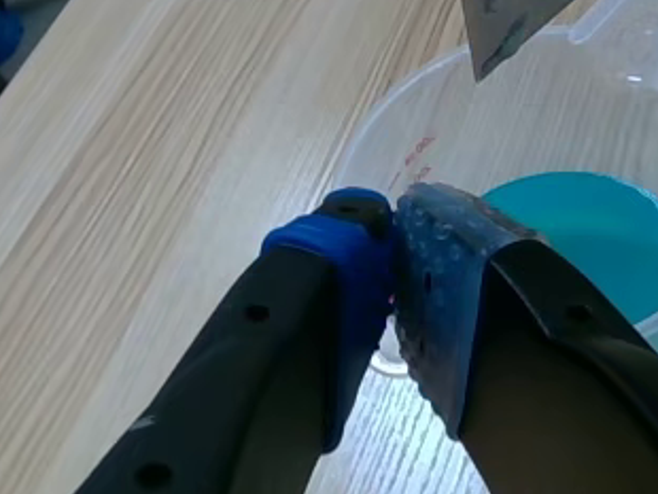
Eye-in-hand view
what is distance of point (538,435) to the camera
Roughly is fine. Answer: Maybe 9 cm.
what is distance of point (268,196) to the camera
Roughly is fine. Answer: Maybe 33 cm.
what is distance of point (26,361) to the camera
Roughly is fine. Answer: Maybe 33 cm.
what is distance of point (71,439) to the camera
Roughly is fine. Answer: Maybe 30 cm.
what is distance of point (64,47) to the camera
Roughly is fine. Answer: Maybe 43 cm.
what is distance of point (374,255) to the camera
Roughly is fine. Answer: Maybe 12 cm.
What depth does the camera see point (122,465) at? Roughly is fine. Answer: I'd estimate 7 cm.
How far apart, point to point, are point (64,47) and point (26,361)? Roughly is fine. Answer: Close to 18 cm.
